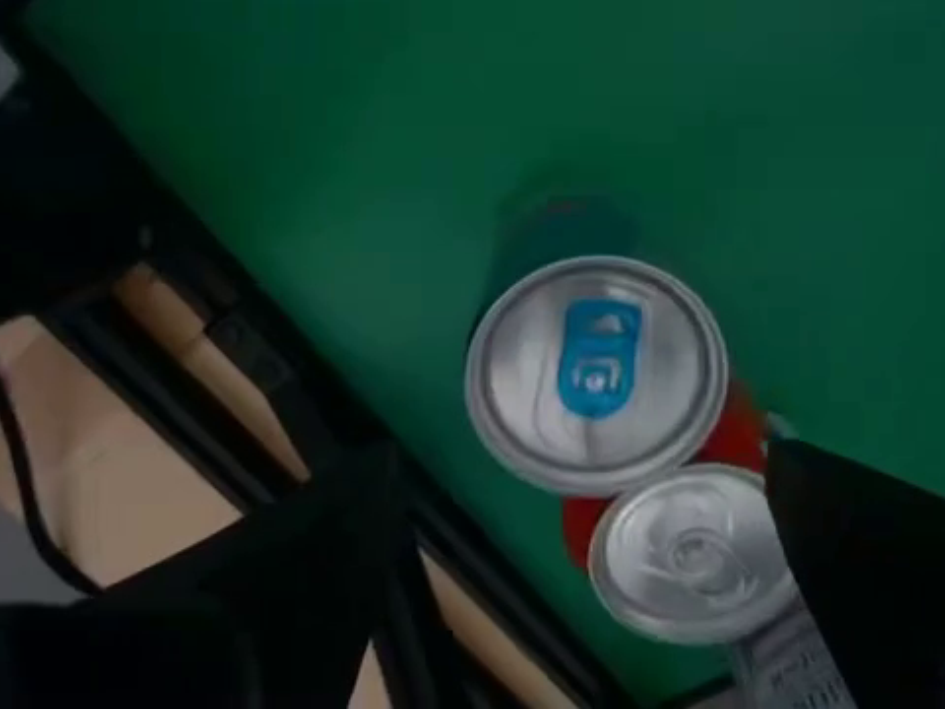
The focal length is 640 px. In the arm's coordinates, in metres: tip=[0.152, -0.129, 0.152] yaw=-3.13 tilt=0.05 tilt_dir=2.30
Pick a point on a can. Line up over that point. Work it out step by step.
Can: at (693, 581)
Spot straight below the gripper: (568, 421)
Gap right in the picture ≈ 0.033 m
Gap up in the picture ≈ -0.051 m
Picture right, in the arm's axes = (cos(yaw), sin(yaw)) = (cos(-3.13), sin(-3.13)) = (-1.000, -0.012)
Picture up, in the arm's axes = (-sin(yaw), cos(yaw)) = (0.012, -1.000)
Move = gap right × picture right + gap up × picture up = 0.033 × (-1.000, -0.012) + (-0.051) × (0.012, -1.000) = (-0.034, 0.051) m
Goal = tip + move = (0.152, -0.129) + (-0.034, 0.051) = (0.118, -0.078) m
Length of the move = √((-0.034)² + 0.051²) = 0.061 m
Lined up before the move (within 0.02 m)? 0.061 ≥ 0.02, so no
